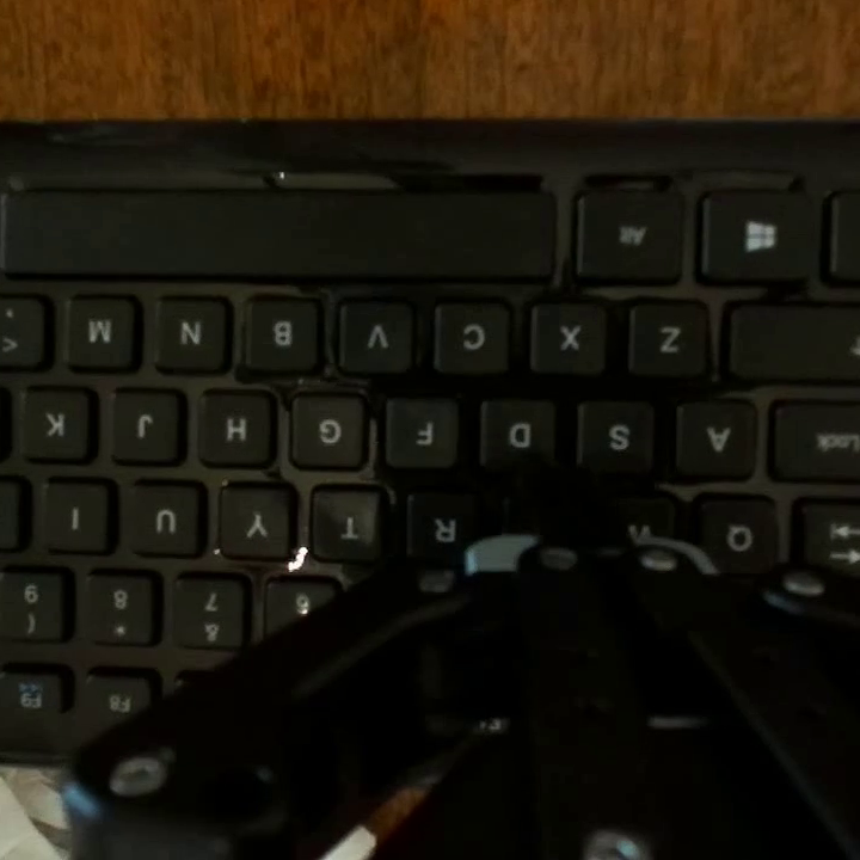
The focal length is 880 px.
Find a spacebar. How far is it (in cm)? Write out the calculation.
Position in the image: (182, 234)
Edges: (1, 235), (554, 235)
Apparent span = 554 − 1 = 553 px
Real span ≈ 11.1 cm
Depth = focal length × real span / apparent span = 880 × 11.1 / 553 = 17.7 cm
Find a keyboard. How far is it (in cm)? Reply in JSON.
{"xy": [86, 384], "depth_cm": 18.1}
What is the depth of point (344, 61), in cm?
18.6
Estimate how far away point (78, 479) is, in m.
0.18
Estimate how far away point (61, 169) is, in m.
0.18
